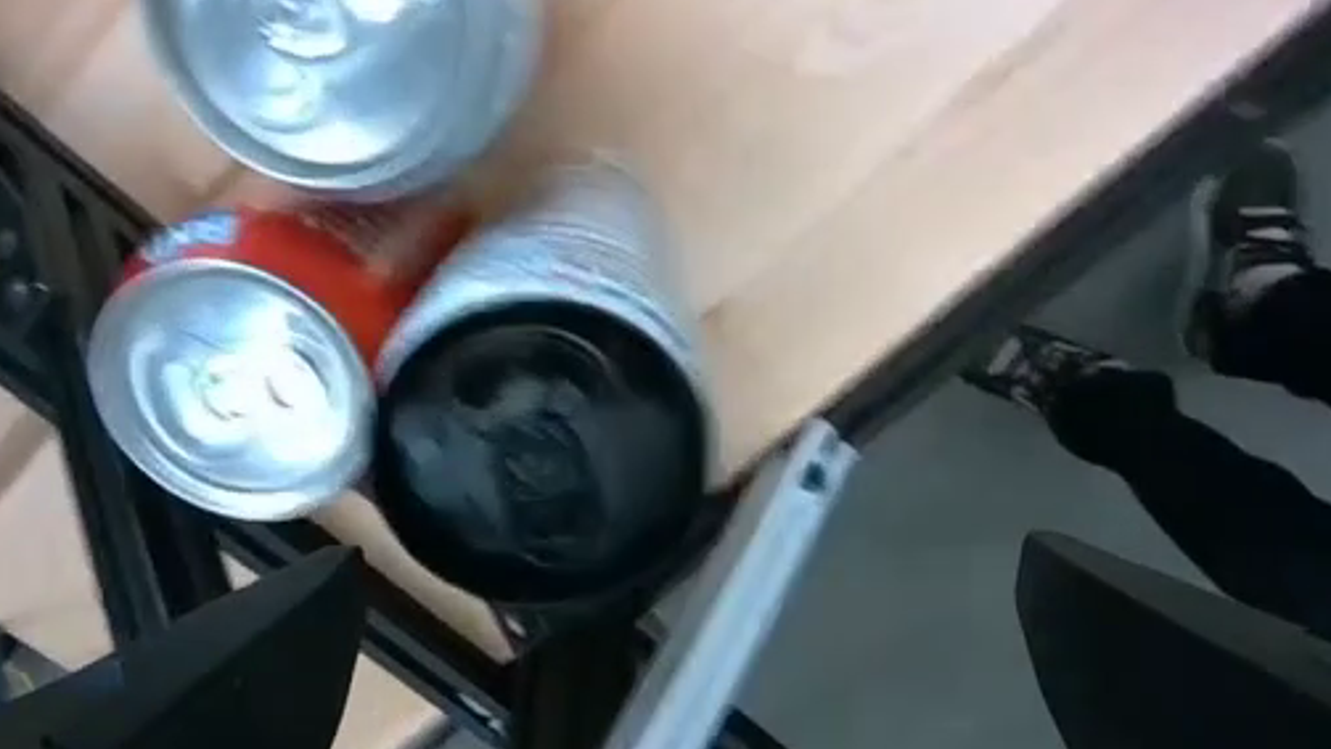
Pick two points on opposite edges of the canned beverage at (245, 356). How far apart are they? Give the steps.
Actual size ~ 6.3 cm
Opposite edges: (187, 498), (306, 212)
Apparent size = sqrt((306 - 187)**2 + (498 - 212)**2) = 310 px
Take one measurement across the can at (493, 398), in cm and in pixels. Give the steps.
Actual size ~ 5.1 cm
Opposite edges: (377, 419), (703, 362)
Apparent size = sqrt((703 - 377)**2 + (419 - 362)**2) = 331 px
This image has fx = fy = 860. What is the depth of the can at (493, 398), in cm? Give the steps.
Distance = focal length * actual size / apparent size = 860 * 5.1 / 331 = 13.3 cm
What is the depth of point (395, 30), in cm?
13.8
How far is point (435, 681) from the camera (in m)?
0.336
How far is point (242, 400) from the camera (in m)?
0.167
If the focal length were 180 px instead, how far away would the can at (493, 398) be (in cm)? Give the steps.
Distance = focal length * actual size / apparent size = 180 * 5.1 / 331 = 2.8 cm
